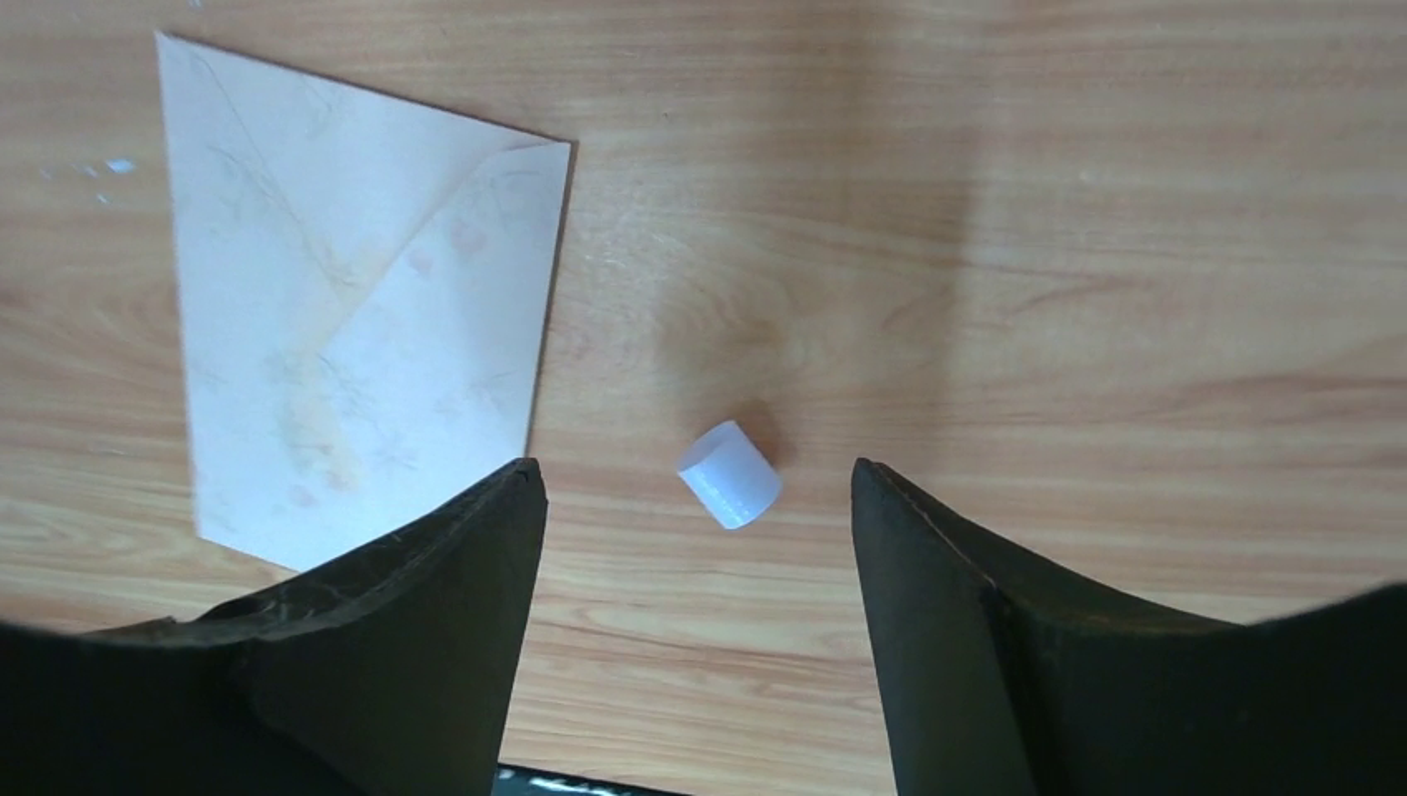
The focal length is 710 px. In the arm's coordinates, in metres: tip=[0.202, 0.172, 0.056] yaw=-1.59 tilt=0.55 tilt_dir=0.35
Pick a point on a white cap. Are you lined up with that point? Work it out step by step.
White cap: pixel (725, 471)
Going straight down, the gripper lands at: (711, 403)
Gap right in the picture ≈ 0.007 m
Gap up in the picture ≈ -0.011 m
Picture right, in the arm's axes = (cos(yaw), sin(yaw)) = (cos(-1.59), sin(-1.59)) = (-0.019, -1.000)
Picture up, in the arm's axes = (-sin(yaw), cos(yaw)) = (1.000, -0.019)
Move = gap right × picture right + gap up × picture up = 0.007 × (-0.019, -1.000) + (-0.011) × (1.000, -0.019) = (-0.011, -0.007) m
New position = tip + move = (0.202, 0.172) + (-0.011, -0.007) = (0.191, 0.165) m
Length of the move = √((-0.011)² + (-0.007)²) = 0.013 m
Lined up (within 0.02 m)? 0.013 < 0.02, so yes
